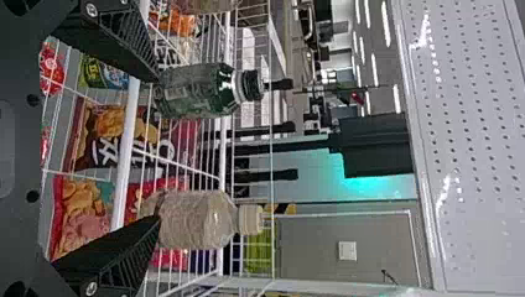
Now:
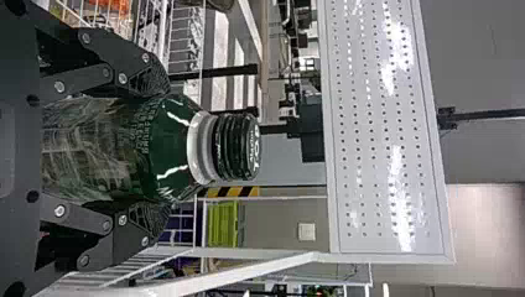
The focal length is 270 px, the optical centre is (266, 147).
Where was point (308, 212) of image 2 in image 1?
[348, 229]
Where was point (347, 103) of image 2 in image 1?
[437, 119]
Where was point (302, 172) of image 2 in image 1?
[343, 188]
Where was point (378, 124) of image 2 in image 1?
[477, 141]
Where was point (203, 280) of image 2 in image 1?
out of view
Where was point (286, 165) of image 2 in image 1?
[322, 180]
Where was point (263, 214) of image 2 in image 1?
[300, 232]
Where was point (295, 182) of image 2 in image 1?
[332, 198]
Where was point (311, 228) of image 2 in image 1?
[352, 246]
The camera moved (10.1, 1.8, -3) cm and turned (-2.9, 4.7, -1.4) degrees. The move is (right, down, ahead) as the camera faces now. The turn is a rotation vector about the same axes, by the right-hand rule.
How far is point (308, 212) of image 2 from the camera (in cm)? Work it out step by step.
Same point in image 1: (348, 229)
Lens distortion: small
Corrected for the turn = (348, 229) rotated by (2.9, -4.7, 1.4) degrees = (322, 214)
Parallax in x = 322 - 308 = 14 px
Pixels from centre = 322 - 266 = 56 px
Depth = (focal length * move right - pixels from centre * move ahead) / parallax = (270 * 10.1 - 56 * (-3)) / 14 = (2727 - (-168)) / 14 = 2895 / 14 = 206.8 cm
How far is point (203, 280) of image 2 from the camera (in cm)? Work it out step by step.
Same point in image 1: out of view, so can't triangulate
Depth: about 28.8 cm
